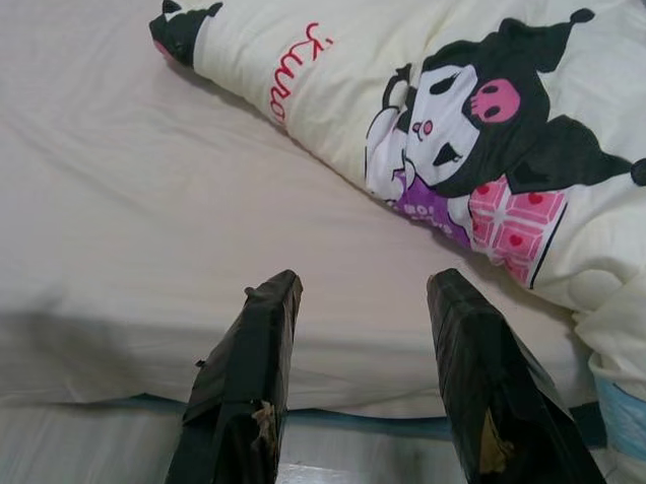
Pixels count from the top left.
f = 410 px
How far is pixel (510, 257) from where the picture was taken? (in meters) Answer in JSON.
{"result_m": 0.300}
Give me the range from the camera to pixel (107, 216). (in meters) Answer in JSON.
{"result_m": 0.410}
How far off is pixel (100, 227) from whoever took this picture? (in meters) Answer in JSON.
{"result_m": 0.403}
